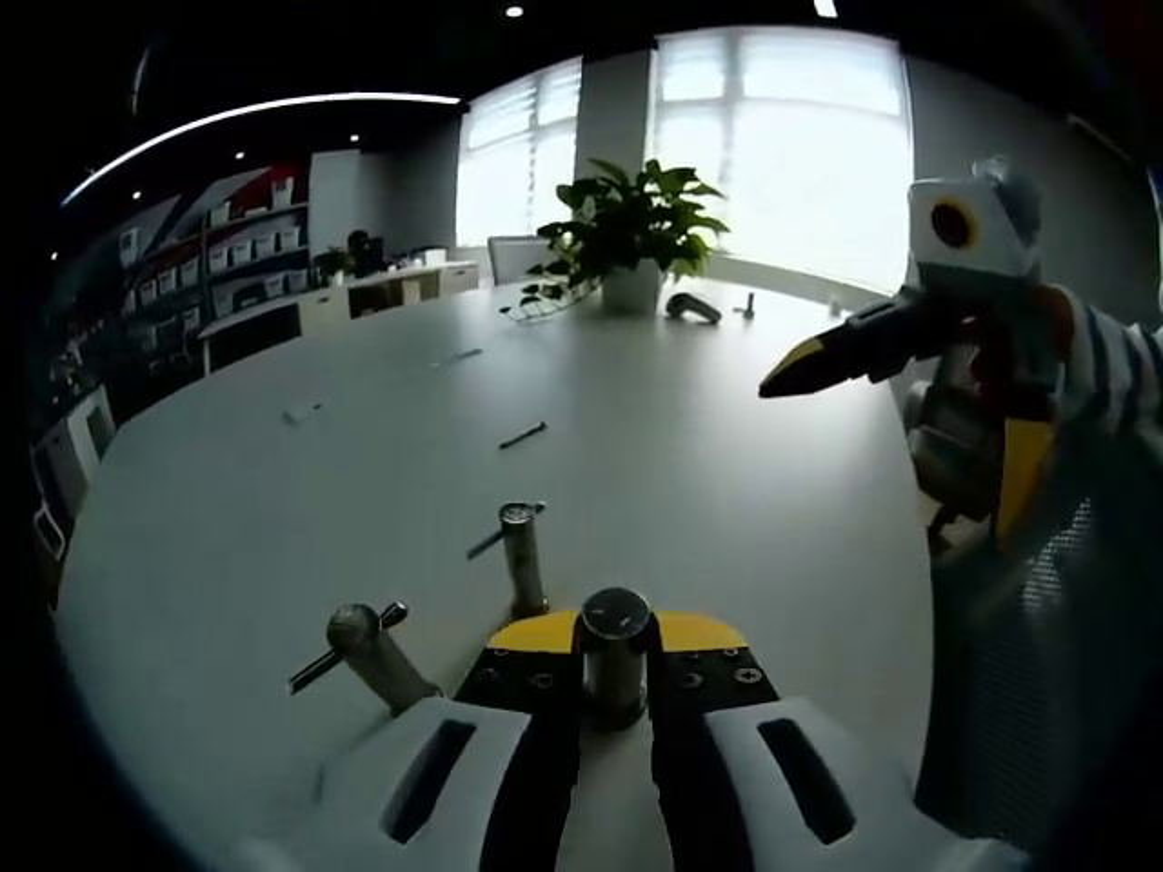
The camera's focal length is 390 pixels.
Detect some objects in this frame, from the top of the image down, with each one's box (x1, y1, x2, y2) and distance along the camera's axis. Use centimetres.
green potted plant: [531, 160, 729, 314]; 71.5 cm
gray chair: [487, 236, 554, 285]; 152.2 cm

